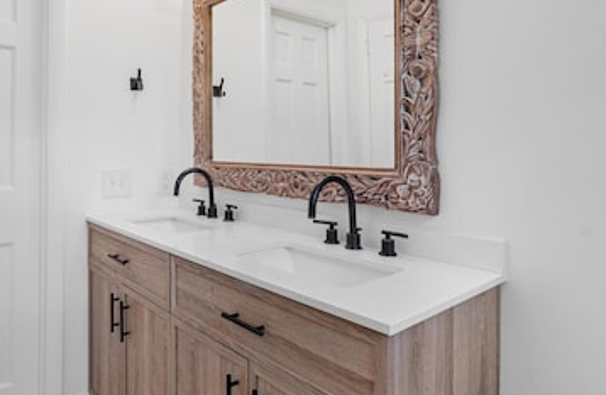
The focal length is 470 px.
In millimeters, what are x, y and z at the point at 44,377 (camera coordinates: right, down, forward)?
(-1117, 764, 1999)

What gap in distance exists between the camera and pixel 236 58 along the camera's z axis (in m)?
1.98

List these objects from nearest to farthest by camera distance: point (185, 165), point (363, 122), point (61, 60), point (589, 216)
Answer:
point (589, 216) < point (363, 122) < point (61, 60) < point (185, 165)

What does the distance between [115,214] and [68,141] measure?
396 mm

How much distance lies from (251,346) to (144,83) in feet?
4.79

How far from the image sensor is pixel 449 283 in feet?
3.91

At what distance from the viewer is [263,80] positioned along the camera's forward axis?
6.17 ft

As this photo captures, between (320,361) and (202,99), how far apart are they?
143cm

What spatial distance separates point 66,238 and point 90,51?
834 mm

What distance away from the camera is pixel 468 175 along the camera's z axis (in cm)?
133

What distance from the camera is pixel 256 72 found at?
190 centimetres

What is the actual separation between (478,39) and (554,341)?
760mm

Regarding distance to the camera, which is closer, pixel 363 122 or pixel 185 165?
pixel 363 122

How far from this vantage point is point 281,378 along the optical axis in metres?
1.15

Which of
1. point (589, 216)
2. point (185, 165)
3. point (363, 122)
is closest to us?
point (589, 216)

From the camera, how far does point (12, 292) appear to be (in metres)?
1.92

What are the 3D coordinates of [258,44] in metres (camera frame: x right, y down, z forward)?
(-0.19, -0.63, 1.87)

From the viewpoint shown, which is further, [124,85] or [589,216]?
[124,85]

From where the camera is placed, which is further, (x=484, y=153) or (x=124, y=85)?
(x=124, y=85)

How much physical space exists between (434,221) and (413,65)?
446 mm

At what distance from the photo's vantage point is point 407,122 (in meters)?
1.39

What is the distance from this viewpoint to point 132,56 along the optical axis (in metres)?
2.10

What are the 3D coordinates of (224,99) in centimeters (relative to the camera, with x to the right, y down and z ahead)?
(-36, -45, 205)
